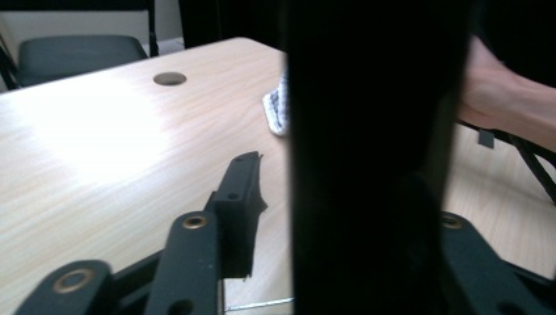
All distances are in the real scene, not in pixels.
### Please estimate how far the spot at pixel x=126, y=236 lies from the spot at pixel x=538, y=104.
374 mm

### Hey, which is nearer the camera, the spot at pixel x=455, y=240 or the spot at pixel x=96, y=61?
the spot at pixel x=455, y=240

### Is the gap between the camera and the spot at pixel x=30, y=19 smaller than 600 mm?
no

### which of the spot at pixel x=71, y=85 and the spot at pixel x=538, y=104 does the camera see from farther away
the spot at pixel x=71, y=85

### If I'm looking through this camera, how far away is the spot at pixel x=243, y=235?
77 mm

